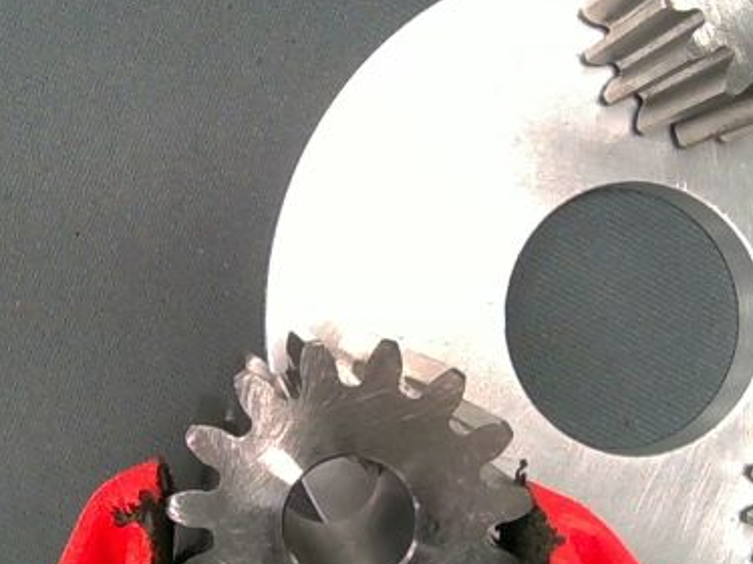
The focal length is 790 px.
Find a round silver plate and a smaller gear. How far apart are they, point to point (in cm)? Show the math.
Round silver plate: at (415, 222), depth: about 14.4 cm
Smaller gear: at (349, 524), depth: about 9.3 cm
Gap in the image plane: about 4.5 cm
Depth gap = 14.4 - 9.3 = 5.1 cm
Distance = sqrt(gap in the image plane^2 + depth gap^2) = sqrt(4.5^2 + 5.1^2) = 6.8 cm
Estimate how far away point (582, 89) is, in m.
0.145
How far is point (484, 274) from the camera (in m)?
0.145
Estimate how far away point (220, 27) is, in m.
0.148
